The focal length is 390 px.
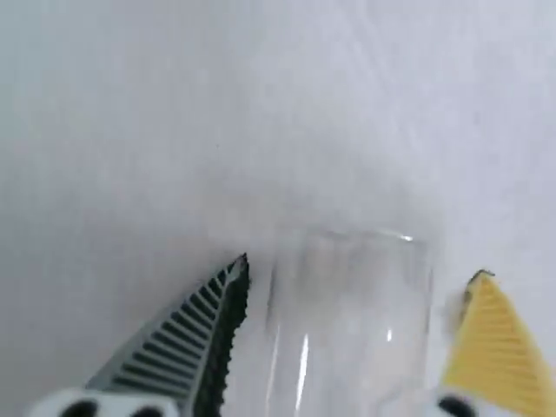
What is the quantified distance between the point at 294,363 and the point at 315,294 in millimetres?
22

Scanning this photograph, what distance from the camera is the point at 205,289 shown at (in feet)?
0.35

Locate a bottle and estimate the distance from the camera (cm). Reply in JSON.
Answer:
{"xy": [347, 334], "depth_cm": 12.2}

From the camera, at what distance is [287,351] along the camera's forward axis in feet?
0.40

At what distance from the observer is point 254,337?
0.12m

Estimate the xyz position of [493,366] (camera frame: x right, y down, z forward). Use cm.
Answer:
(4.9, 3.5, 8.9)

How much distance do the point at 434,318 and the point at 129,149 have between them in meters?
0.11

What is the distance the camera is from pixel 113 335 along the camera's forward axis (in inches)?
4.33

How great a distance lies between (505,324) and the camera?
3.99 inches

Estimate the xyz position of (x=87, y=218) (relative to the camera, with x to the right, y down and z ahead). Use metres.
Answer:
(-0.054, 0.002, 0.111)

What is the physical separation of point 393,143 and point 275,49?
49mm

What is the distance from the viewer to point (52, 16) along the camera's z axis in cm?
11.5

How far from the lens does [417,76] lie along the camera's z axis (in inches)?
5.36

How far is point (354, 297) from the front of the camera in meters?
0.12

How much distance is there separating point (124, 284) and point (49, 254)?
0.85 inches
